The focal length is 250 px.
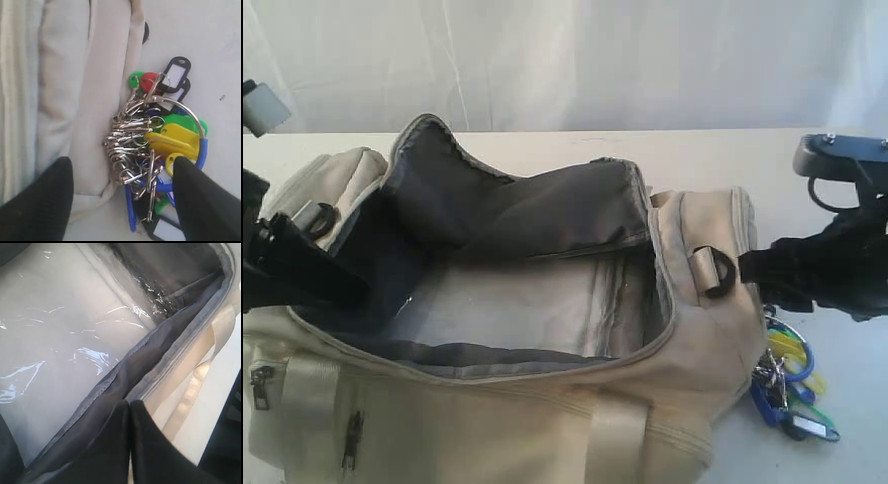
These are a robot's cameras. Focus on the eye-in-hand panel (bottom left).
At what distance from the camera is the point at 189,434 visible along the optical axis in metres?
0.361

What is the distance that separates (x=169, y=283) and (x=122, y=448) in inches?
11.35

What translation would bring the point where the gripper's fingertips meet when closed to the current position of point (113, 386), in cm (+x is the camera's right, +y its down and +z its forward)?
(-1.0, -0.8, 7.6)

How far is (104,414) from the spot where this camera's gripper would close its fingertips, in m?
0.064

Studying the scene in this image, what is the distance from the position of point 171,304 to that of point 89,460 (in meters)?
0.296

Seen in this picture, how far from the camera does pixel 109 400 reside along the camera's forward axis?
187mm

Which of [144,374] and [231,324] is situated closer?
[144,374]

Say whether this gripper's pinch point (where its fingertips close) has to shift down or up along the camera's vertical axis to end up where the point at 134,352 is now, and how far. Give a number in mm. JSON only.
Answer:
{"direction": "up", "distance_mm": 36}

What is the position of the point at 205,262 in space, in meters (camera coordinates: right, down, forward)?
(0.099, -0.117, 0.284)

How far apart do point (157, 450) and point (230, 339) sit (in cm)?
43.4

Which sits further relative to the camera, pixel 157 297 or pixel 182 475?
pixel 157 297

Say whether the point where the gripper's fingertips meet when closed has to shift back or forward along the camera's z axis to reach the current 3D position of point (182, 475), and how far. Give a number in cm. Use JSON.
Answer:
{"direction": "back", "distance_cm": 5.8}

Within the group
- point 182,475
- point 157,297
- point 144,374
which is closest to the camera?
point 182,475

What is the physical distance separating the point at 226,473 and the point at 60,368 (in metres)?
0.347

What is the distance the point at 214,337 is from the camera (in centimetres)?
27.1

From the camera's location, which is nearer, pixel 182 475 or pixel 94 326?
pixel 182 475

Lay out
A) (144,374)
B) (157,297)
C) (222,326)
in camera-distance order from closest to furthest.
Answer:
1. (144,374)
2. (222,326)
3. (157,297)

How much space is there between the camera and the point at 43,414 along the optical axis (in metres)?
0.270

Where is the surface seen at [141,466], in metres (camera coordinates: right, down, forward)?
(0.006, 0.028, 0.068)

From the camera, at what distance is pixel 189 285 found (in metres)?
0.308

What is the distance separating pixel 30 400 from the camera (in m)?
0.270

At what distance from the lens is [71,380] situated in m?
0.289

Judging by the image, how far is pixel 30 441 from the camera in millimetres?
259

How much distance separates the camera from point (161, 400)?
1.014 feet

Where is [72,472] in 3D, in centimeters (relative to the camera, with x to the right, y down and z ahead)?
(-1.2, 2.8, 6.5)

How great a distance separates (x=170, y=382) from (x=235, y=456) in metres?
0.254

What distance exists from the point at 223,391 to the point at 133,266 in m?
0.246
